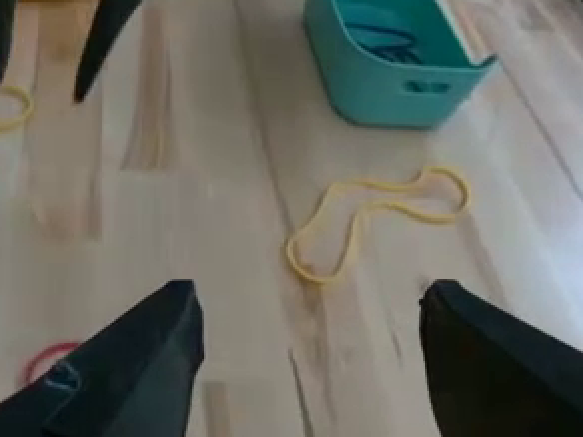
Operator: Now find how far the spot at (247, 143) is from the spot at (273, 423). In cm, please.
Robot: 17.6 cm
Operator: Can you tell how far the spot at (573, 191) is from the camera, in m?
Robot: 0.443 m
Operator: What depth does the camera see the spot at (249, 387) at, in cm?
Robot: 29.8 cm
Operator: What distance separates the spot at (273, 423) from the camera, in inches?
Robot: 11.4 in
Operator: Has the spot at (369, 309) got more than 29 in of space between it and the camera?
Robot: no
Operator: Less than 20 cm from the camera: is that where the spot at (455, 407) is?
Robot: yes
